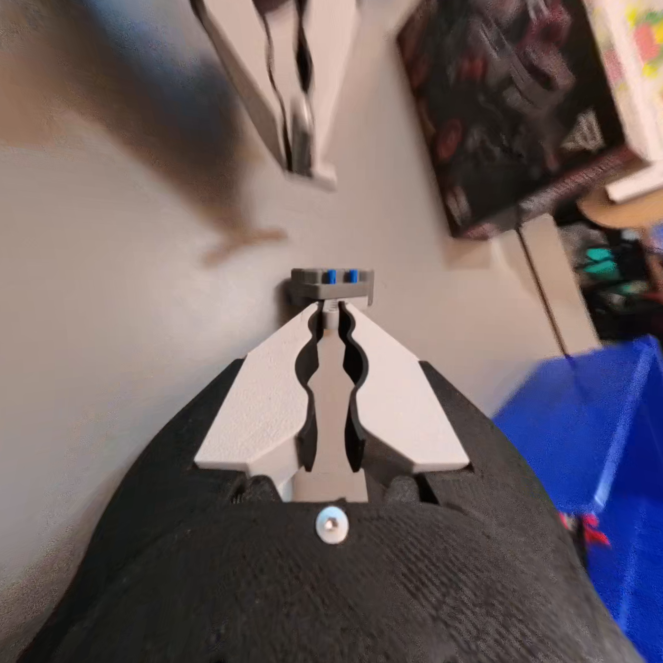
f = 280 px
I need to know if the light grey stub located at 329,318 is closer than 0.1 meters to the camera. Nope.
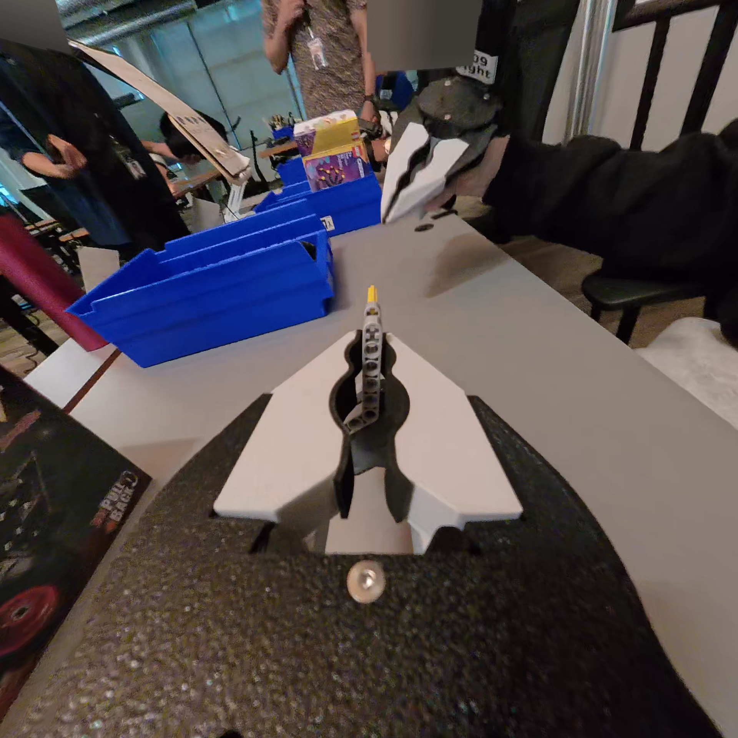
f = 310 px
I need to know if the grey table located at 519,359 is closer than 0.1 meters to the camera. Nope.
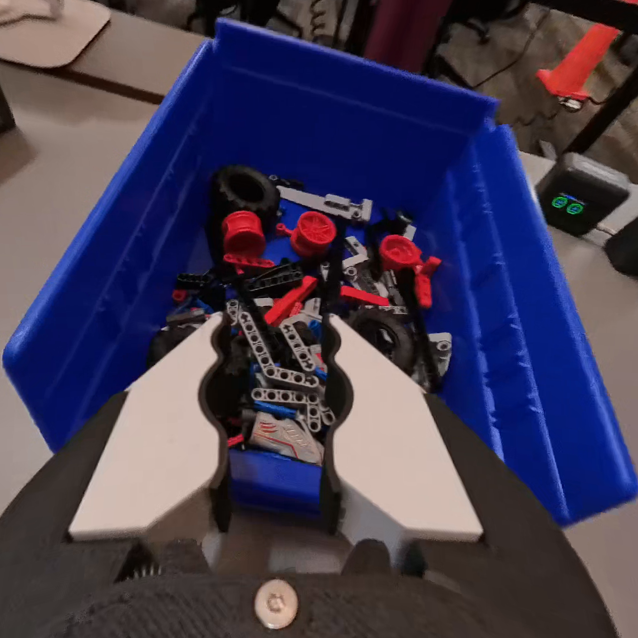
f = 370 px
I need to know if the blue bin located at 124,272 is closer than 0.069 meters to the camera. Nope.
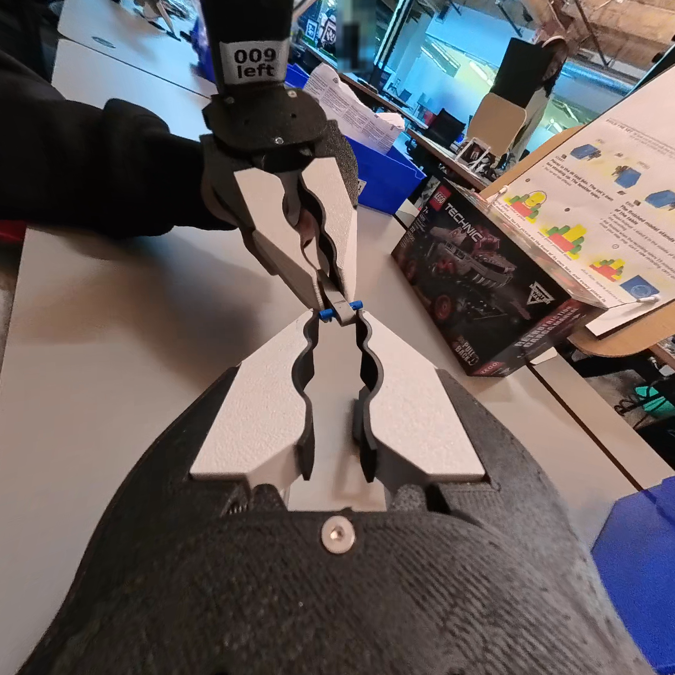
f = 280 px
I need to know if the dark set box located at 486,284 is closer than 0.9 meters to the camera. Yep.
